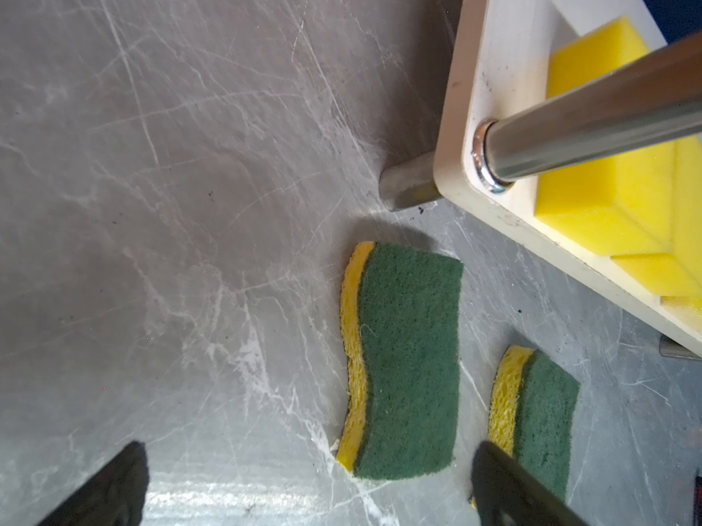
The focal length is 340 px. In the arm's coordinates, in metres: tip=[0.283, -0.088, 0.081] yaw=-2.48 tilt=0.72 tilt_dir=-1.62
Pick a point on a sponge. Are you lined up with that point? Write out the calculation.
Sponge: at (402, 283)
Going straight down, the gripper lands at: (231, 396)
Offset right in the image ≈ 0.082 m
Offset up in the image ≈ 0.049 m
Image right, in the arm's axes = (cos(yaw), sin(yaw)) = (cos(-2.48), sin(-2.48)) = (-0.789, -0.614)
Image up, in the arm's axes = (-sin(yaw), cos(yaw)) = (0.614, -0.789)
Move = offset right × image right + offset up × image up = 0.082 × (-0.789, -0.614) + 0.049 × (0.614, -0.789) = (-0.035, -0.089) m
Goal = tip + move = (0.283, -0.088) + (-0.035, -0.089) = (0.248, -0.177) m
Length of the move = √((-0.035)² + (-0.089)²) = 0.096 m
Lined up (within 0.02 m)? 0.096 ≥ 0.02, so no
